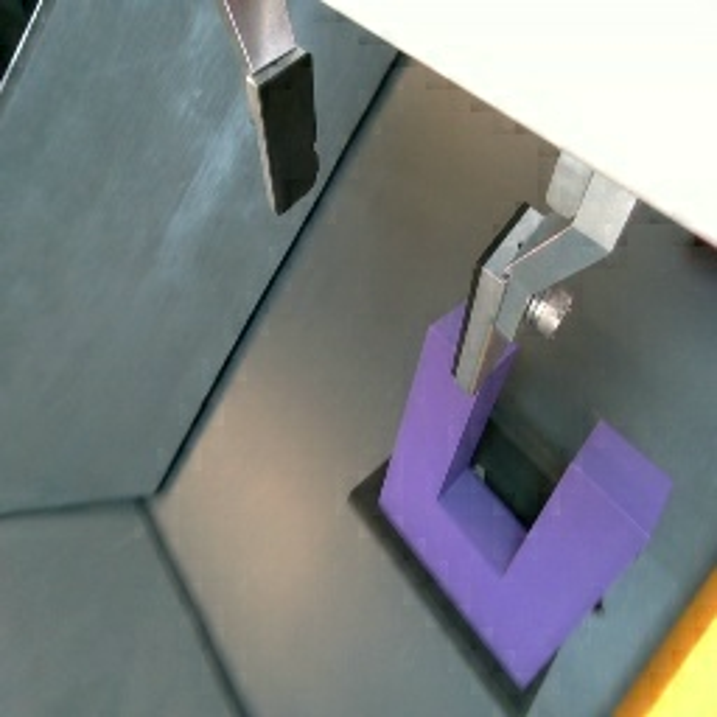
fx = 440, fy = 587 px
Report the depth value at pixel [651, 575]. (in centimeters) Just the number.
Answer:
21.9
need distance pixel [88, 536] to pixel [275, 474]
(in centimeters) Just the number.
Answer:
16.7
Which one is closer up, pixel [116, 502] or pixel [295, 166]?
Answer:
pixel [295, 166]
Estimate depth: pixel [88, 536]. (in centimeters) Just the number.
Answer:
35.4
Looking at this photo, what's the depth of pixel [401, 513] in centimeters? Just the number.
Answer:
24.3
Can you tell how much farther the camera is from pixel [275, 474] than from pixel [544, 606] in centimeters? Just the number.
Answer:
13.9
